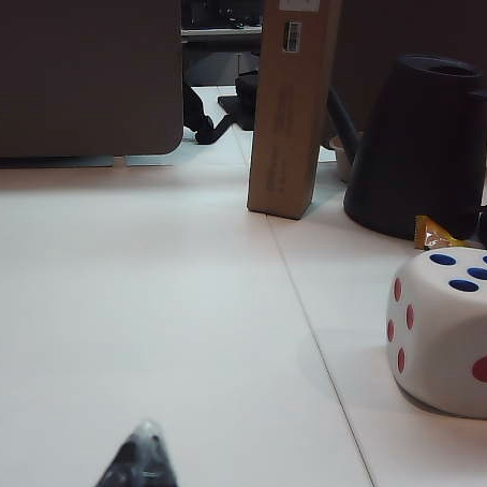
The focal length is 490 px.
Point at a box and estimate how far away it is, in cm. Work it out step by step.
Location: (300, 27)
Edge pixels: (256, 104), (325, 110)
Span in pixels = √((325 - 256)² + (110 - 104)²) = 69 px
Actual span ≈ 7.8 cm
Depth = focal length × actual span / span in pixels = 490 × 7.8 / 69 = 55.4 cm
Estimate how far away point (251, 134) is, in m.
1.021
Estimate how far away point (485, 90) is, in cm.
48.3
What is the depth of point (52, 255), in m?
0.524
